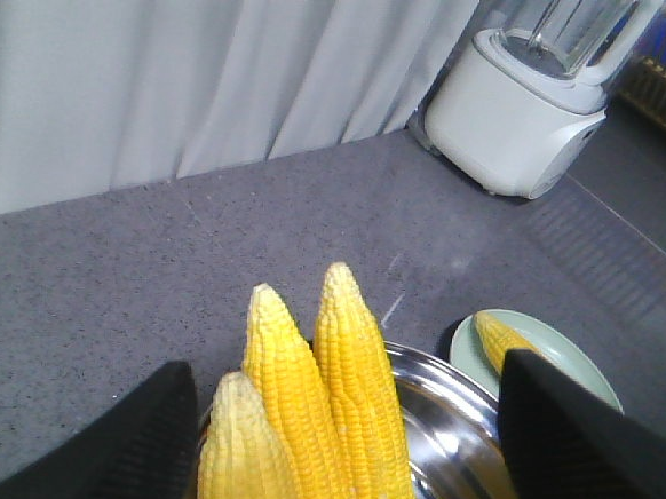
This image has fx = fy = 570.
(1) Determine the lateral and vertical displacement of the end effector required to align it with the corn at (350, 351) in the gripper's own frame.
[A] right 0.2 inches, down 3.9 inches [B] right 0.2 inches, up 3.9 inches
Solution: A
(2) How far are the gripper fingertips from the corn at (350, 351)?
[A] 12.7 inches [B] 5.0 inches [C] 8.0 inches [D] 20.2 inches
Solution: C
